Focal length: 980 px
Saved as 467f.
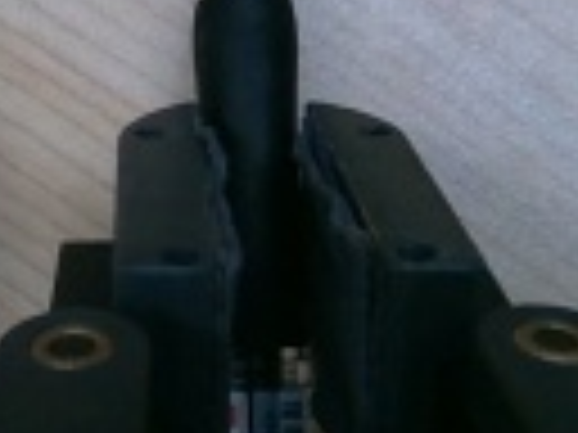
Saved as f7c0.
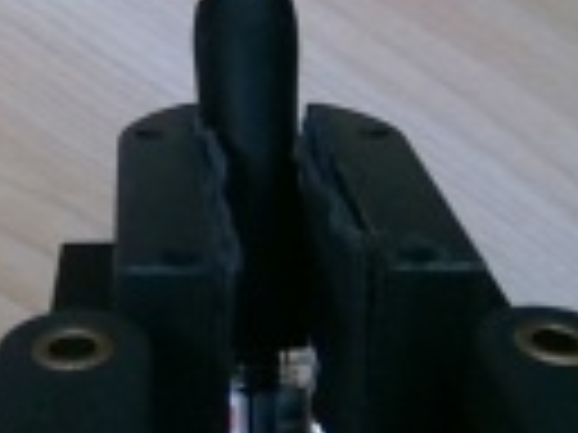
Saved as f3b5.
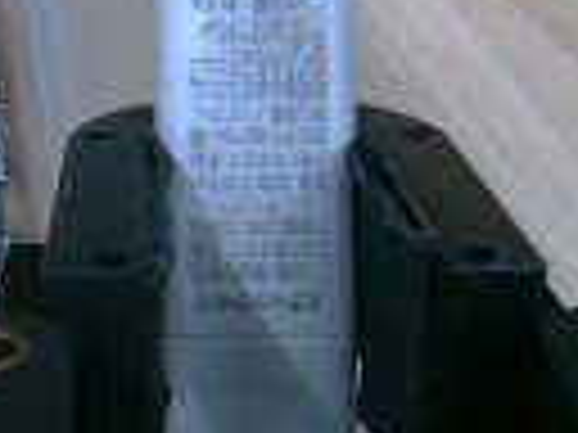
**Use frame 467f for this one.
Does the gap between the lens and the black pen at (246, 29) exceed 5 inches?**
No.

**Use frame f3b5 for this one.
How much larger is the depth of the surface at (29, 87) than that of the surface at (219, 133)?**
4.8 inches.

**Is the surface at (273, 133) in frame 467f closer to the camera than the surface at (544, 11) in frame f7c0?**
Yes.

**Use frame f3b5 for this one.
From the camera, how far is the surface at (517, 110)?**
9.1 inches.

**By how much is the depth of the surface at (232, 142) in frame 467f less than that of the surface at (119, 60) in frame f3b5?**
5.1 inches.

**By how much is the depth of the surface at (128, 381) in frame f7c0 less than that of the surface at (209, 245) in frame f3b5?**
1.1 inches.

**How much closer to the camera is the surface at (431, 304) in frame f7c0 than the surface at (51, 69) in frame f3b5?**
5.6 inches.

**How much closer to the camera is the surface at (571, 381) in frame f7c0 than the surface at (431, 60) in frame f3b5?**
6.4 inches.

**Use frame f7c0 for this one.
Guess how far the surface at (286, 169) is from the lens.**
3.8 inches.

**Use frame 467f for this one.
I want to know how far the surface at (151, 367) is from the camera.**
2.8 inches.

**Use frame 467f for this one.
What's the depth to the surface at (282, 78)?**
3.6 inches.

